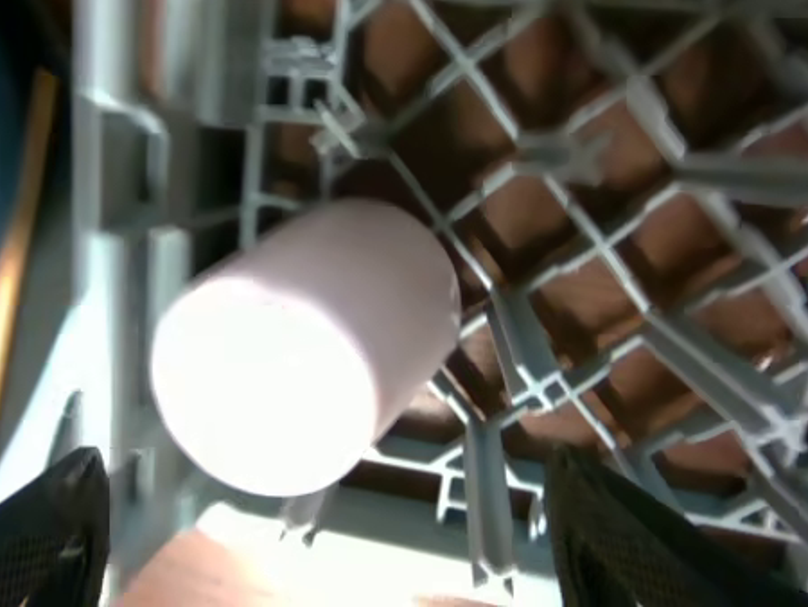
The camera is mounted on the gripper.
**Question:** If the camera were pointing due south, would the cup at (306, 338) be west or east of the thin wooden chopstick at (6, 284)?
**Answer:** west

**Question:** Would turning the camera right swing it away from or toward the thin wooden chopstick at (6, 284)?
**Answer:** away from

